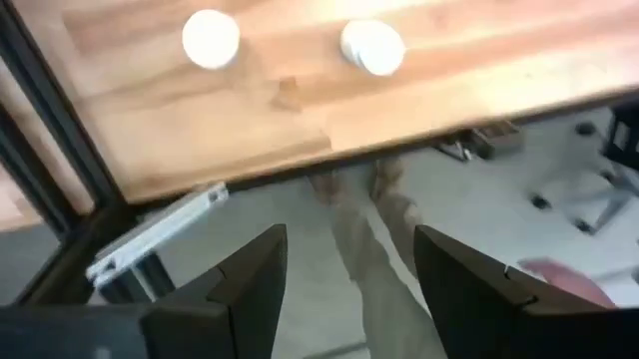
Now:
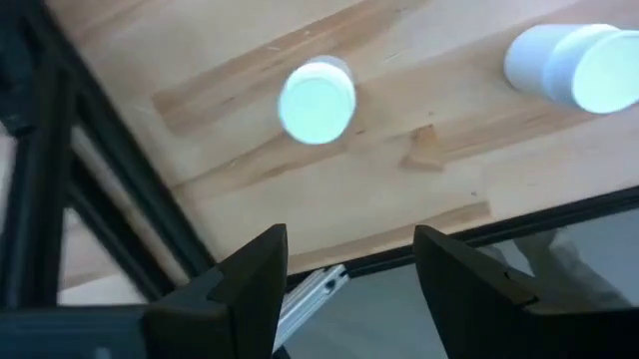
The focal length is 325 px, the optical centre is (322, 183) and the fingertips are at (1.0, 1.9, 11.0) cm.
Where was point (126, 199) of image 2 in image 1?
[23, 108]
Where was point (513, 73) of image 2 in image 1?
[345, 48]
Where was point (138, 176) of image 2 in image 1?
[45, 88]
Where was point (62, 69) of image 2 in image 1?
out of view
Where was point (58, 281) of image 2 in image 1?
out of view
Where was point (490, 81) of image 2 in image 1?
[332, 51]
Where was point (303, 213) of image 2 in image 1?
[194, 137]
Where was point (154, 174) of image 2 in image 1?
[57, 86]
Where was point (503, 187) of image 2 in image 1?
[340, 129]
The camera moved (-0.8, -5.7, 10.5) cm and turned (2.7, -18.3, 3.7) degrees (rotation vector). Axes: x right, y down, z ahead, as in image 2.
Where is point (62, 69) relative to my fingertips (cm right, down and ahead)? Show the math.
Match in image 1: out of view, so can't triangulate
Depth ≈ 21.6 cm
Right of the camera ≈ -17.6 cm
Down from the camera ≈ -7.7 cm
Offset = (right, down, depth) − fingertips = (-17.6, -7.7, 21.6) − (1.0, 1.9, 11.0) = (-18.6, -9.6, 10.6) cm
Between the fingers? no
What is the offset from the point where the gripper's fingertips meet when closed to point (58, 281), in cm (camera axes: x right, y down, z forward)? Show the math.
Match in image 1: out of view, so can't triangulate
Depth ≈ 17.2 cm
Right of the camera ≈ -14.2 cm
Down from the camera ≈ 5.3 cm
Offset = (right, down, depth) − fingertips = (-14.2, 5.3, 17.2) − (1.0, 1.9, 11.0) = (-15.2, 3.4, 6.2) cm
Between the fingers? no
